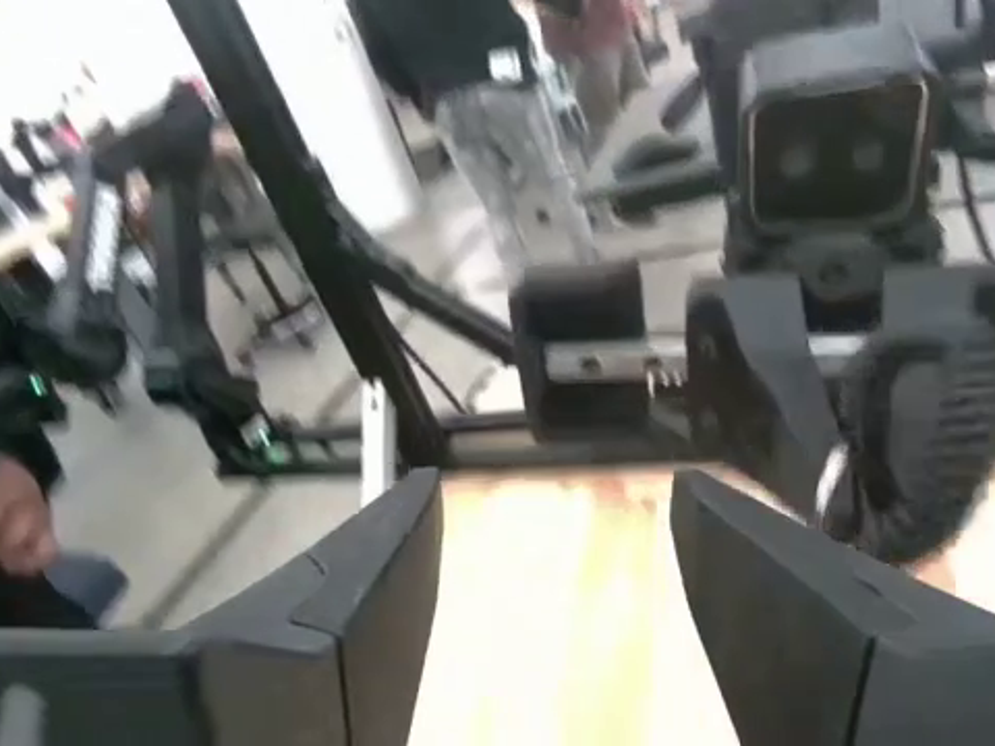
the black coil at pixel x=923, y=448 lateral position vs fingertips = 7.0cm to the right
